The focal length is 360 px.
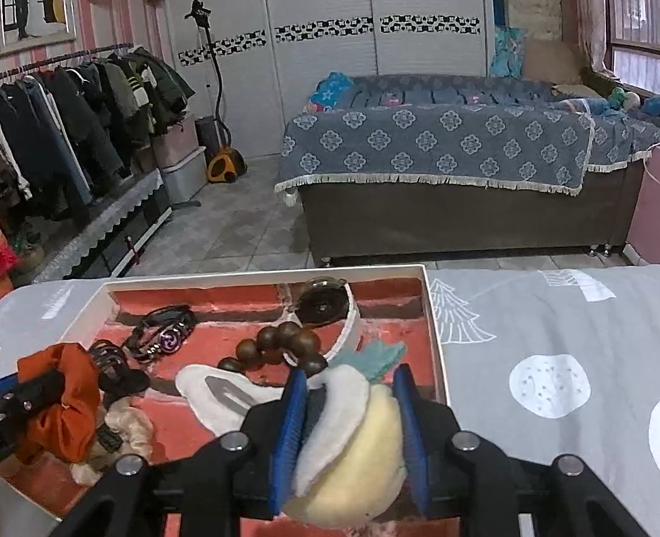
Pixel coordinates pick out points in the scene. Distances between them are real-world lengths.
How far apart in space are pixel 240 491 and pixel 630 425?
237 mm

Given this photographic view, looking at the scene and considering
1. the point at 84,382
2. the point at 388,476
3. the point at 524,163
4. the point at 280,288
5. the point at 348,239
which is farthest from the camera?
the point at 348,239

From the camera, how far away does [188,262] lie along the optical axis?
193.8 cm

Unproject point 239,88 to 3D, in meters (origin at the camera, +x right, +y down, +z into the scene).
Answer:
(-0.880, -1.733, 3.033)

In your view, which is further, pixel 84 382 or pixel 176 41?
pixel 176 41

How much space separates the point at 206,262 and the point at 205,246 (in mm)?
195

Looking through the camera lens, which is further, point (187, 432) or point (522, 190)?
point (522, 190)

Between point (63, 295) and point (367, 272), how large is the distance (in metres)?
0.409

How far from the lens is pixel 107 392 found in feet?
0.764

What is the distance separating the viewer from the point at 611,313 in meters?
0.233

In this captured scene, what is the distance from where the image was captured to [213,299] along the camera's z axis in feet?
1.065

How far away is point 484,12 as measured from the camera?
2.373 m

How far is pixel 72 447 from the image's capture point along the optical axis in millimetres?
148

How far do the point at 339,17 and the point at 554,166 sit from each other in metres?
2.426

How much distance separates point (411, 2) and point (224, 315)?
3.307 meters

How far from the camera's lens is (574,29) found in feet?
7.140

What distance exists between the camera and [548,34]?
2.396 meters

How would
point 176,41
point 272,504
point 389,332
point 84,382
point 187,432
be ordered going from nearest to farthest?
point 272,504 < point 84,382 < point 187,432 < point 389,332 < point 176,41

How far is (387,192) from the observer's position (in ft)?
4.633

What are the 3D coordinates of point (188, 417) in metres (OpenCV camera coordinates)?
(-0.103, 0.106, 0.226)

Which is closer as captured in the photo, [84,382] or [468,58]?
[84,382]

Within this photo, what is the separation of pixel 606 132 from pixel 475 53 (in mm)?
2057

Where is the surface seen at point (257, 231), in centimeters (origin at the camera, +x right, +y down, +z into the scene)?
(-44.4, -22.7, 213.0)
